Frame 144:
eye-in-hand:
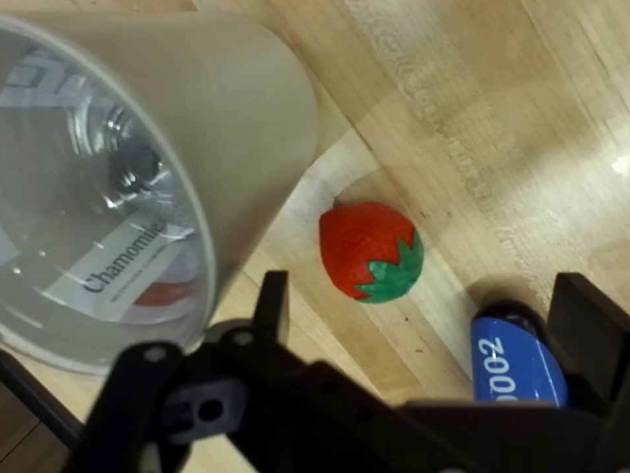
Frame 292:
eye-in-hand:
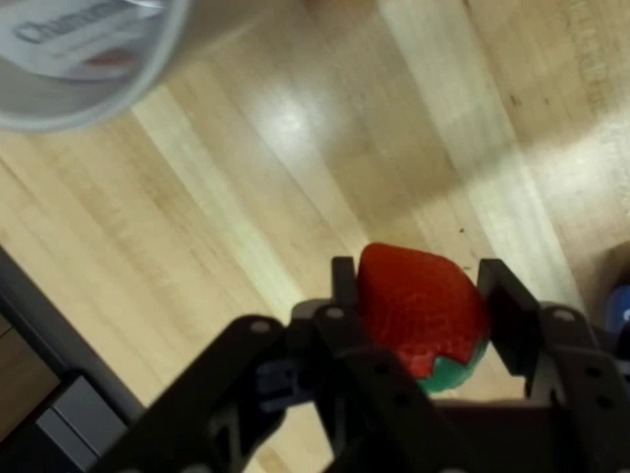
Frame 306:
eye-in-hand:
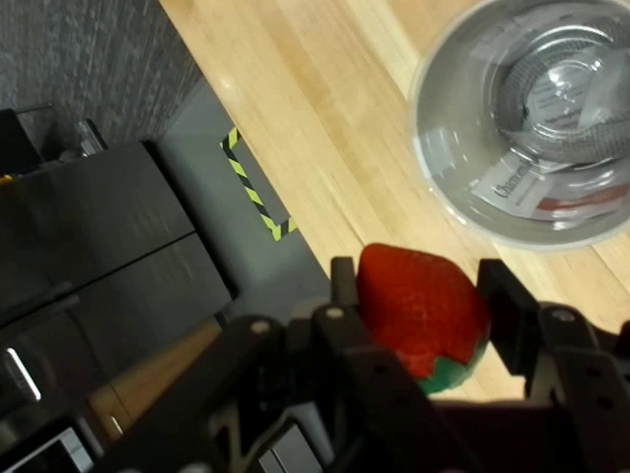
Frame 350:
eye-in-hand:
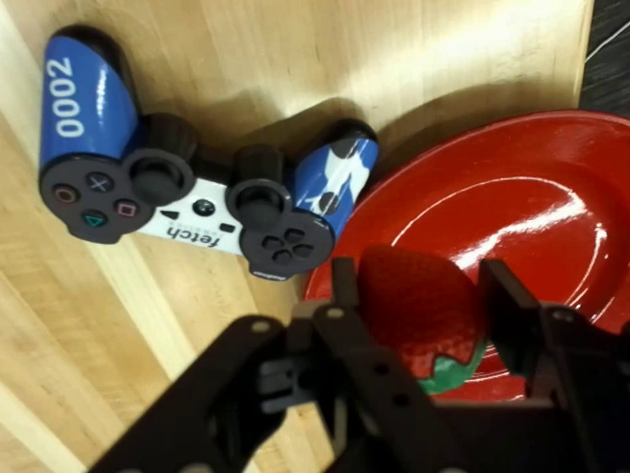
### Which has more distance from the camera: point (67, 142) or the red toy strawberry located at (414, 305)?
Checking the red toy strawberry located at (414, 305) against point (67, 142), the farther from the camera turns out to be point (67, 142).

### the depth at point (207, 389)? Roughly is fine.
By my estimate, point (207, 389) is 95 millimetres from the camera.

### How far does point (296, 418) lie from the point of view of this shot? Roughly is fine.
The distance from the camera to point (296, 418) is 404 millimetres.

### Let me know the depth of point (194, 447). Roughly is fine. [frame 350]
Point (194, 447) sits 82 millimetres from the camera.

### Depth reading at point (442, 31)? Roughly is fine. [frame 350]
Relative to the camera, point (442, 31) sits at a depth of 230 millimetres.

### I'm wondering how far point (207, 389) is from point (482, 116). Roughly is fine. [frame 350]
Between point (482, 116) and point (207, 389), the distance is 219 millimetres.

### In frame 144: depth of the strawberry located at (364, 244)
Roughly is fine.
The distance between the camera and the strawberry located at (364, 244) comes out to 198 millimetres.

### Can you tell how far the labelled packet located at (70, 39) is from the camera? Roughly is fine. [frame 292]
The distance between the lens and the labelled packet located at (70, 39) is 126 millimetres.

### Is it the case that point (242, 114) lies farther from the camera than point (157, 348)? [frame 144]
yes

